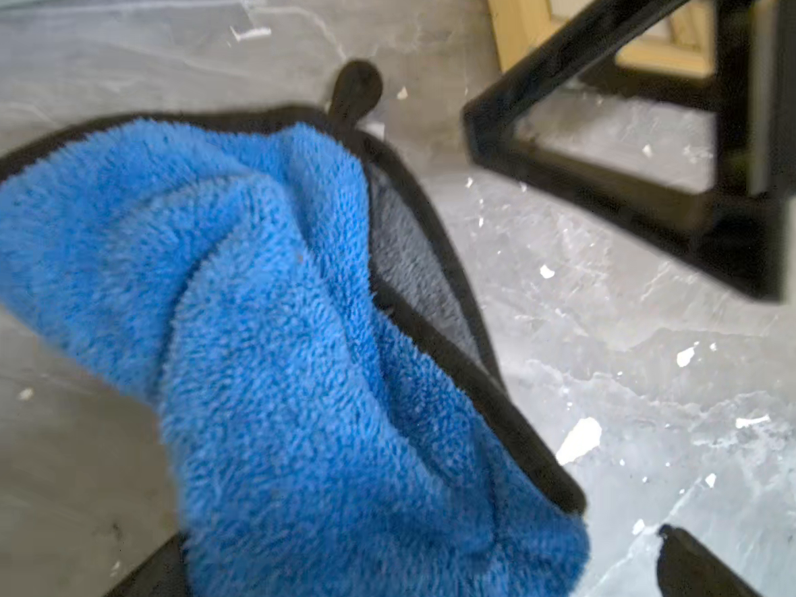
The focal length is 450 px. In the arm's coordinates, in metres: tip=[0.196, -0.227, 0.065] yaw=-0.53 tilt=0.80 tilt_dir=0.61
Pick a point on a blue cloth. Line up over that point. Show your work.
Blue cloth: at (388, 560)
Going straight down, the gripper lands at: (423, 554)
Gap right in the image ≈ -0.008 m
Gap up in the image ≈ 0.000 m
Image right, in the arm's axes = (cos(yaw), sin(yaw)) = (cos(-0.53), sin(-0.53)) = (0.863, -0.506)
Image up, in the arm's axes = (-sin(yaw), cos(yaw)) = (0.506, 0.863)
Move = gap right · image right + gap up · image up = -0.008 · (0.863, -0.506) + 0.000 · (0.506, 0.863) = (-0.007, 0.004) m
Target = tip + move = (0.196, -0.227) + (-0.007, 0.004) = (0.189, -0.223) m
Length of the move = √((-0.007)² + 0.004²) = 0.008 m
Lined up before moving (within 0.02 m)? 0.008 < 0.02, so yes
